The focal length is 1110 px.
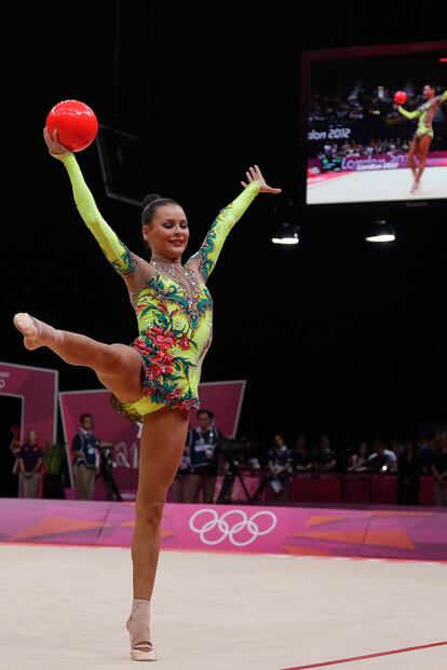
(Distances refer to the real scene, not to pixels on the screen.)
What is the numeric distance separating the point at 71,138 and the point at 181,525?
701 cm

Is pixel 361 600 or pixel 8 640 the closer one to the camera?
pixel 8 640

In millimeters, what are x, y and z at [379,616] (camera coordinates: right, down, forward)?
(769, 1388, 5445)

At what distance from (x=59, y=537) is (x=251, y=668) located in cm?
770

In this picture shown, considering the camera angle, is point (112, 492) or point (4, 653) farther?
point (112, 492)

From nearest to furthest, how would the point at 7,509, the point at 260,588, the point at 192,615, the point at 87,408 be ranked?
the point at 192,615 → the point at 260,588 → the point at 7,509 → the point at 87,408

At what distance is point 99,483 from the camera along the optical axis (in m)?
19.6

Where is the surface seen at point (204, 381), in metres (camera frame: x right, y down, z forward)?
(-0.39, 0.95, 22.73)

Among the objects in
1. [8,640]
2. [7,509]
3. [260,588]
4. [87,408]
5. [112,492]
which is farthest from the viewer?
[87,408]

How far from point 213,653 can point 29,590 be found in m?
2.54

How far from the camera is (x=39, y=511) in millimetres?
11383

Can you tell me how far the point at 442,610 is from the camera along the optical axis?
19.0 feet

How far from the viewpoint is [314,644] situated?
175 inches

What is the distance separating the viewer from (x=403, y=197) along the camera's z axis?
12383mm

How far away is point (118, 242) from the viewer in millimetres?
4359

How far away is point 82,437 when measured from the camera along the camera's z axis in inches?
636

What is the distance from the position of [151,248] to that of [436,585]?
3.69m

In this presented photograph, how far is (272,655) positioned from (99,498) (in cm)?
1481

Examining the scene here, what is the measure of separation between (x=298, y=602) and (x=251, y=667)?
229cm

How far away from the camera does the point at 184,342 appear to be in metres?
4.43

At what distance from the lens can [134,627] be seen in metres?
4.16

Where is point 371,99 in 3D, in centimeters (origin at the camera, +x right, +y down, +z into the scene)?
(170, -269, 1265)

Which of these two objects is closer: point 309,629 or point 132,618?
point 132,618
